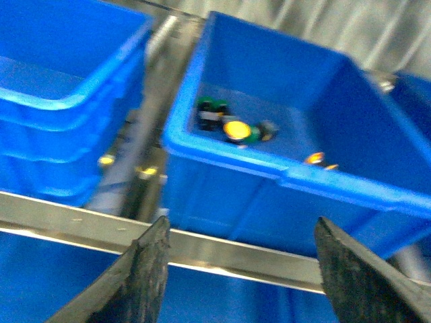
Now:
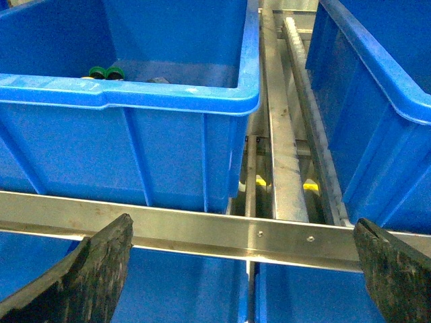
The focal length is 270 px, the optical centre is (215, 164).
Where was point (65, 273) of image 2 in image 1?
on the gripper
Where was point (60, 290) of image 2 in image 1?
on the gripper
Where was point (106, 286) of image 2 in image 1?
on the gripper
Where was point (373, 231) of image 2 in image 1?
on the gripper
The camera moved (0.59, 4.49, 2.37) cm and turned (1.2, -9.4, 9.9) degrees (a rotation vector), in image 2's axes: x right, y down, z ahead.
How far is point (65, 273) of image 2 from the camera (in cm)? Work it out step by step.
In image 1: it moves with the camera, so can't triangulate
Depth by eye ≈ 6.8 cm
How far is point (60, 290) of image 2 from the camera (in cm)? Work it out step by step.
In image 1: it moves with the camera, so can't triangulate
Depth by eye ≈ 6.4 cm
